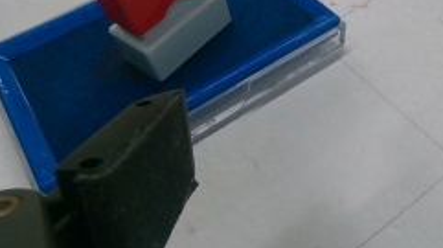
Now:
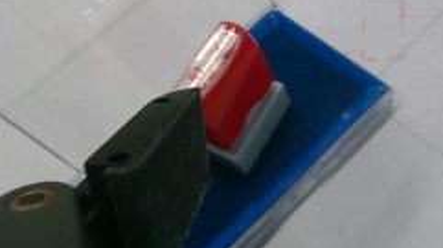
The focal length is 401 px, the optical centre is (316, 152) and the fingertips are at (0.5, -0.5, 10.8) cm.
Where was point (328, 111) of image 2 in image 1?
[270, 33]
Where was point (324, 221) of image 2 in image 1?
[240, 149]
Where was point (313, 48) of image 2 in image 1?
out of view
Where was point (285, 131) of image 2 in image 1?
[218, 46]
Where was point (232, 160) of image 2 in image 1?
[144, 53]
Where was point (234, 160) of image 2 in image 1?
[146, 53]
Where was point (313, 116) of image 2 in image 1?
[253, 36]
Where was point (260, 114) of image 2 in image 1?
[188, 12]
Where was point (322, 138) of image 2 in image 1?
[256, 57]
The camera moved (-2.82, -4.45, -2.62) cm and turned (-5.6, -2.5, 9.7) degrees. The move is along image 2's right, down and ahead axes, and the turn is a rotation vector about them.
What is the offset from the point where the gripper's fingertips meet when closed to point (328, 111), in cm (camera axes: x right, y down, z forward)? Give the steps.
Same point in image 1: (270, 33)
Lens distortion: small
With the camera's turn undone = (270, 33) rotated by (5.6, 2.5, -9.7) degrees = (263, -2)
Disparity in y = -2 − 111 = -113 px
Pixels from centre = -2 − 152 = -154 px
Depth = (focal length × move down − pixels from centre × move ahead) ÷ disparity = (401 × (-4.45) − (-154) × (-2.62)) ÷ (-113) = (-1784.45 − 403.48) ÷ (-113) = -2187.93 ÷ (-113) = 19.4 cm
Right of the camera = (x − centre x) × depth ÷ focal length = (328 − 316) × 19.4 ÷ 401 = 0.6 cm
Down from the camera = (y − centre y) × depth ÷ focal length = (111 − 152) × 19.4 ÷ 401 = -2.0 cm
From the fingertips = (right, down, depth) − fingertips = (0.6, -2.0, 19.4) − (0.5, -0.5, 10.8) = (0.1, -1.5, 8.6) cm
If I closed now, would that point be between the fingertips? no
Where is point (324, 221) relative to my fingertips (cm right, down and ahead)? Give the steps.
Same point in image 1: (240, 149)
Lens distortion: small
With the camera's turn undone = (240, 149) rotated by (5.6, 2.5, -9.7) degrees = (255, 121)
Disparity in y = 121 − 221 = -100 px
Pixels from centre = 121 − 152 = -31 px
Depth = (focal length × move down − pixels from centre × move ahead) ÷ disparity = (401 × (-4.45) − (-31) × (-2.62)) ÷ (-100) = (-1784.45 − 81.22) ÷ (-100) = -1865.67 ÷ (-100) = 18.7 cm
Right of the camera = (x − centre x) × depth ÷ focal length = (324 − 316) × 18.7 ÷ 401 = 0.4 cm
Down from the camera = (y − centre y) × depth ÷ focal length = (221 − 152) × 18.7 ÷ 401 = 3.2 cm
From the fingertips = (right, down, depth) − fingertips = (0.4, 3.2, 18.7) − (0.5, -0.5, 10.8) = (-0.1, 3.7, 7.9) cm
If I closed now, would that point be between the fingertips? no
